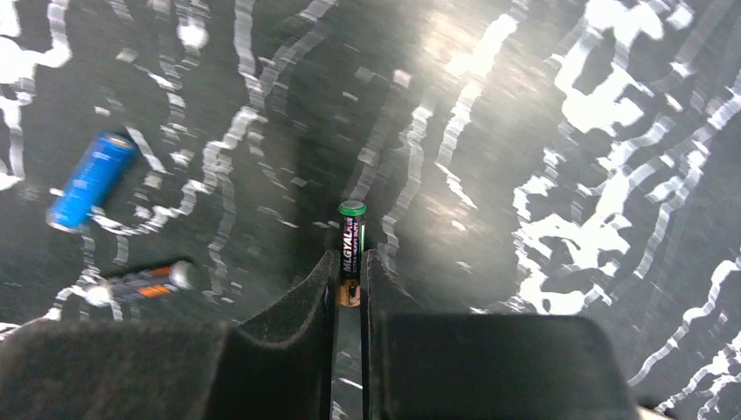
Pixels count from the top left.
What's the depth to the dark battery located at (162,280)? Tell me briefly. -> The camera sees the dark battery located at (162,280) at a depth of 14.7 cm.
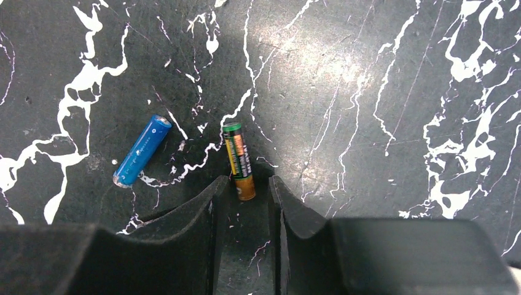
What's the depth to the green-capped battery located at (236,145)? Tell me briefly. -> The camera sees the green-capped battery located at (236,145) at a depth of 13.9 cm.
